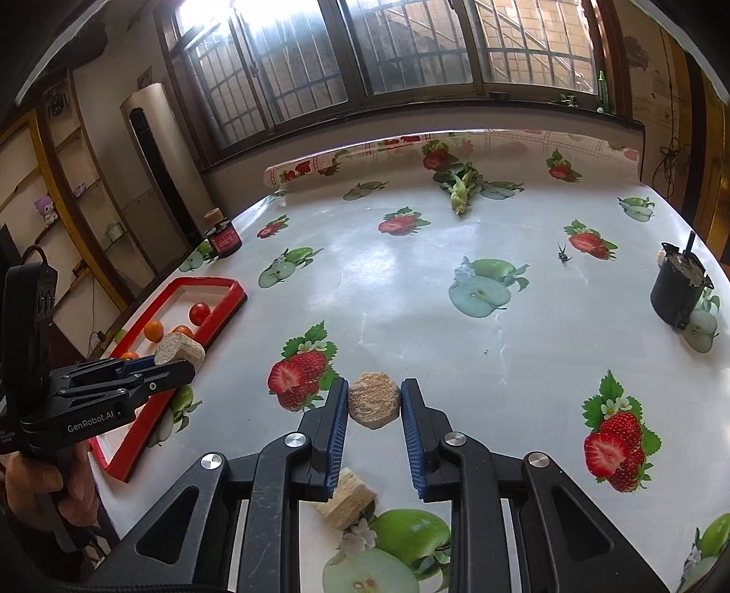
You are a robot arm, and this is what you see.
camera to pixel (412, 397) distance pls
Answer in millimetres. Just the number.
99
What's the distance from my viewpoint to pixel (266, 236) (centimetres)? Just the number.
49.0
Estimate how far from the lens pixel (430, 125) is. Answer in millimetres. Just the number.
1062
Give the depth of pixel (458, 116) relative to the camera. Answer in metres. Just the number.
0.979
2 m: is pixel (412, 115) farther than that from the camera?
no
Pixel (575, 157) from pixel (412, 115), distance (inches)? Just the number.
36.3
